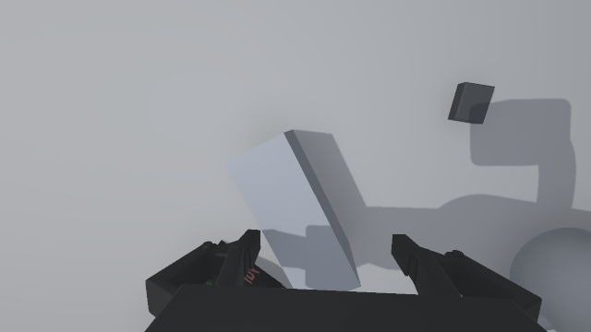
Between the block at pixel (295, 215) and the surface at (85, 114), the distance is 198 mm.
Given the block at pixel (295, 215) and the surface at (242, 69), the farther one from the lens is the surface at (242, 69).
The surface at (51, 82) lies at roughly 193 mm from the camera.
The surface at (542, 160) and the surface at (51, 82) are 388 mm apart.
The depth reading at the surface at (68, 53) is 187 mm.
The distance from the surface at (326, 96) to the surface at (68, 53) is 208 mm.
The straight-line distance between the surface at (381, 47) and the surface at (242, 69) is 103 mm.
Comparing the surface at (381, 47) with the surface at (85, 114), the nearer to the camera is the surface at (381, 47).
